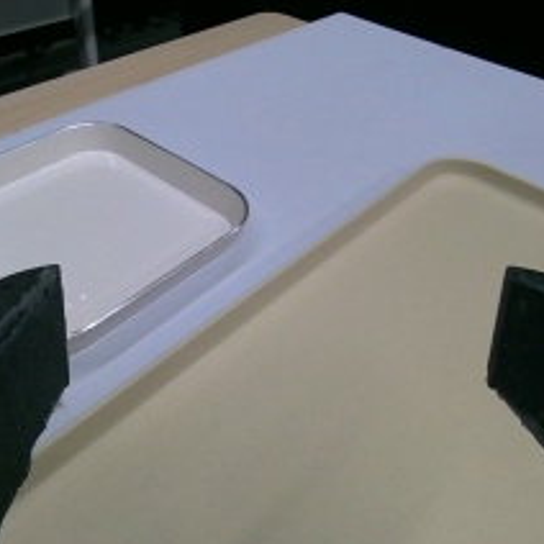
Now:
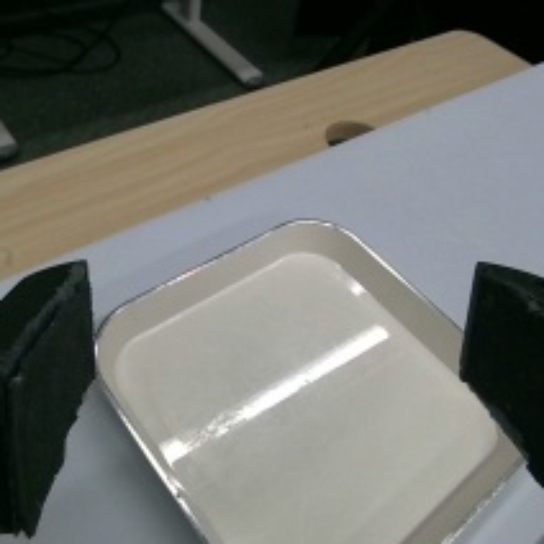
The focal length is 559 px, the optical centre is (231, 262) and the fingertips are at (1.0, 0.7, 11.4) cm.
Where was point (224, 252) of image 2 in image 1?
[8, 150]
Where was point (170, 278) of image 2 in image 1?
out of view
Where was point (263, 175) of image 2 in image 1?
[64, 112]
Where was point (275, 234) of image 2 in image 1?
[57, 136]
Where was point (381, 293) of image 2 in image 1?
[149, 165]
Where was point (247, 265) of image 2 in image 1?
[35, 161]
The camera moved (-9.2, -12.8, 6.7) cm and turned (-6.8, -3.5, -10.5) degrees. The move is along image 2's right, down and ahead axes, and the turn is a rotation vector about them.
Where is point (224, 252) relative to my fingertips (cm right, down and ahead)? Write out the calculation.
Match in image 1: (8, 150)
Lens distortion: small
Corrected for the turn = (8, 150) rotated by (6.8, 3.5, 10.5) degrees = (70, 46)
Parallax in y = 46 - 252 = -206 px
Pixels from centre = 46 - 262 = -216 px
Depth = (focal length * move down - pixels from centre * move ahead) / parallax = (559 * (-12.8) - (-216) * 6.7) / (-206) = (-7155.2 - (-1447.2)) / (-206) = -5708 / (-206) = 27.7 cm
Right of the camera = (x - centre x) * depth / focal length = (224 - 231) * 27.7 / 559 = -0.3 cm
Down from the camera = (y - centre y) * depth / focal length = (252 - 262) * 27.7 / 559 = -0.5 cm
From the fingertips = (right, down, depth) - fingertips = (-0.3, -0.5, 27.7) - (1.0, 0.7, 11.4) = (-1.3, -1.2, 16.3) cm
Between the fingers? no
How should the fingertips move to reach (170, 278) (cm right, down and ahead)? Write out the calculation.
Match in image 1: out of view, so can't triangulate
Depth ~ 26.4 cm
Right of the camera = (x - centre x) * depth / focal length = (170 - 231) * 26.4 / 559 = -2.9 cm
Down from the camera = (y - centre y) * depth / focal length = (278 - 262) * 26.4 / 559 = 0.8 cm
From the fingertips = (right, down, depth) - fingertips = (-2.9, 0.8, 26.4) - (1.0, 0.7, 11.4) = (-3.9, 0.1, 15.0) cm
Between the fingers? no
